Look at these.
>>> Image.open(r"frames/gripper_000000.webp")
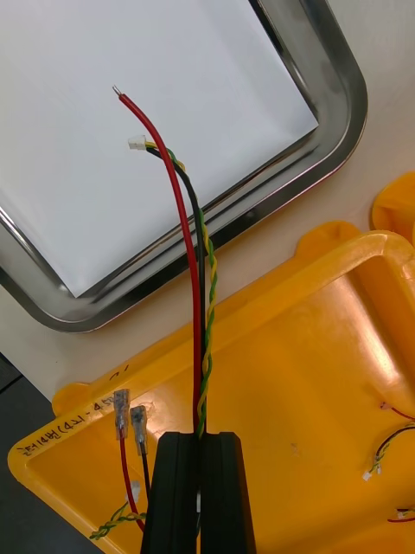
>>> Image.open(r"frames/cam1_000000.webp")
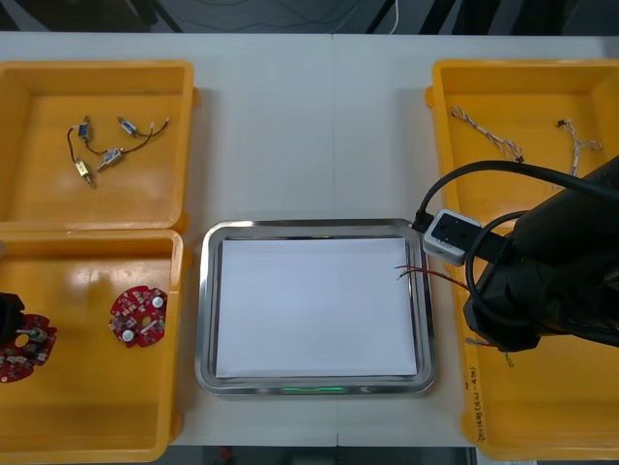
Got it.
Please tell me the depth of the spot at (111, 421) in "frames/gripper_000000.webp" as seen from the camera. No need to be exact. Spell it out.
Thirty-one centimetres
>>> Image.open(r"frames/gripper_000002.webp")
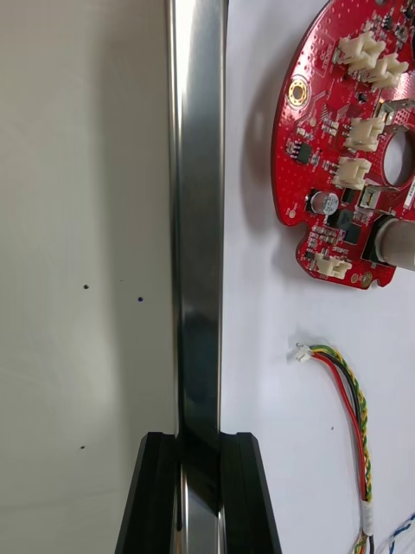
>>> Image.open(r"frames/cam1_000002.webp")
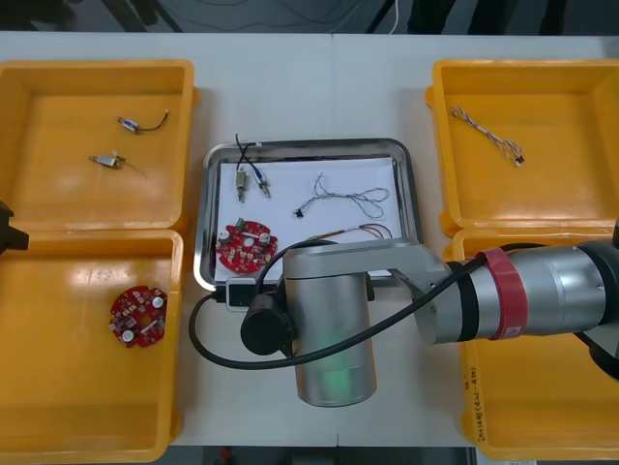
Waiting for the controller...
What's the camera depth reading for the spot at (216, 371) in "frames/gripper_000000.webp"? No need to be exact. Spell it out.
Twenty-nine centimetres
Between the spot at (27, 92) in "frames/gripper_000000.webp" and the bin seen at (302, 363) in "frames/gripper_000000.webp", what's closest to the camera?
The spot at (27, 92) in "frames/gripper_000000.webp"
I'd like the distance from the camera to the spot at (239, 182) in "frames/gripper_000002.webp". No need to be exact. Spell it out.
Twelve centimetres
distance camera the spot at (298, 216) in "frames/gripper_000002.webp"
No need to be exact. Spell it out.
Thirteen centimetres
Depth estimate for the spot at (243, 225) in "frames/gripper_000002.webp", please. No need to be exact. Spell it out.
Twelve centimetres
